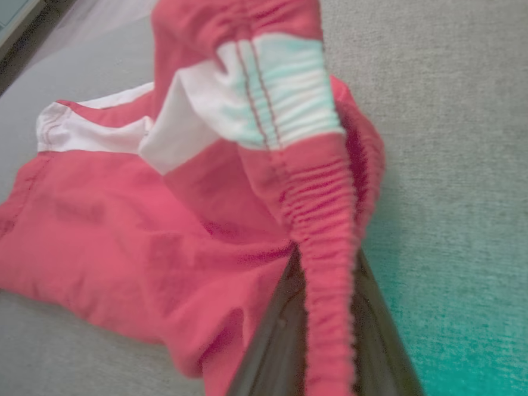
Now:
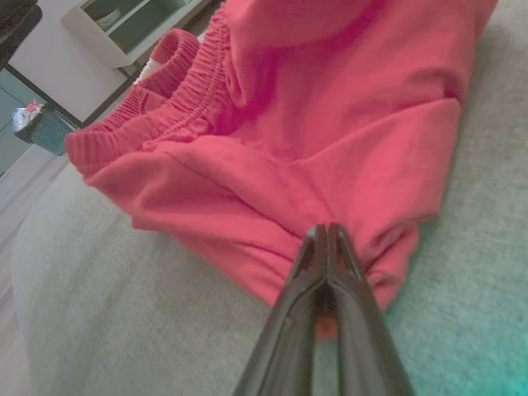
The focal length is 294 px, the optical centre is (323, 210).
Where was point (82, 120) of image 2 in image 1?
out of view
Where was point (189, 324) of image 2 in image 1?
[25, 348]
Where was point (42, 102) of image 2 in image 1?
out of view
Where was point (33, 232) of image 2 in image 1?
out of view
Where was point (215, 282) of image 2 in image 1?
[36, 315]
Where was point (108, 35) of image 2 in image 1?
out of view
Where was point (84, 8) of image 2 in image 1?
out of view
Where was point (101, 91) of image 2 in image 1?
out of view
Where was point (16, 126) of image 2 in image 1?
out of view
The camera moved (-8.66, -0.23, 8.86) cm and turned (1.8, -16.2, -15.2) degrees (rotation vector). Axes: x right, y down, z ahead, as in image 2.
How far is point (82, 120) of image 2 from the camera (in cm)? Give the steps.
Same point in image 1: out of view, so can't triangulate
Depth: about 182.8 cm
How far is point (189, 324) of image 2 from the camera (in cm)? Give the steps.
Same point in image 1: (25, 348)
Lens distortion: too large to triangulate
Depth: about 12.5 cm
